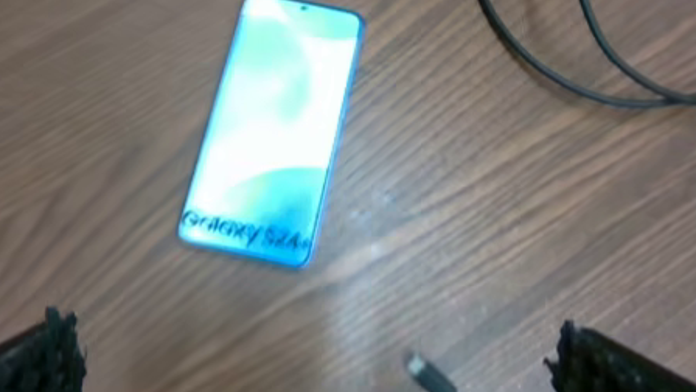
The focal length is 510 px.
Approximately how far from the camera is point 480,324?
284 millimetres

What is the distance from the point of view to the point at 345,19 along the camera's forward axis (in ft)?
0.994

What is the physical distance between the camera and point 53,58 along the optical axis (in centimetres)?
29.7

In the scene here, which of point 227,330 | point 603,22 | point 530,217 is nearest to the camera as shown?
point 227,330

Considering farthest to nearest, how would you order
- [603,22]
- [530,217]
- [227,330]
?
1. [603,22]
2. [530,217]
3. [227,330]

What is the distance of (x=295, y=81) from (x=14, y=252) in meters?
0.186

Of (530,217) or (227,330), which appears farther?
(530,217)

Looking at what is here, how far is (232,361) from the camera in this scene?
0.271m

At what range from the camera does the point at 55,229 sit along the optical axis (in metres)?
0.278

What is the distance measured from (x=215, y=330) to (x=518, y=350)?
16.5 cm

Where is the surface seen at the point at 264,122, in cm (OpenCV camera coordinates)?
(-4.8, -4.3, 28.8)

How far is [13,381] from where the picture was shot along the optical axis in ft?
0.247

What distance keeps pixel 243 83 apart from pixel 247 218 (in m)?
0.080

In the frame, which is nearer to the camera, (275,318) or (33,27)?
(275,318)

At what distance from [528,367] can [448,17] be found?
21.2 cm

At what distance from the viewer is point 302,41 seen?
29.9 cm

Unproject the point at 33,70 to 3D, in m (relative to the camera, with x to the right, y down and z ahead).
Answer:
(-0.193, -0.076, 0.294)

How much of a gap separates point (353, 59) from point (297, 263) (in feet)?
0.407

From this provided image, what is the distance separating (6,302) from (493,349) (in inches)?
10.50

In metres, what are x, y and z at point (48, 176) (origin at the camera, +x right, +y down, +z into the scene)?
(-0.173, -0.011, 0.283)

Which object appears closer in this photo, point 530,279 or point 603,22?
point 530,279

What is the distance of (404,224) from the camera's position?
292 mm

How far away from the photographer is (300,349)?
275 mm
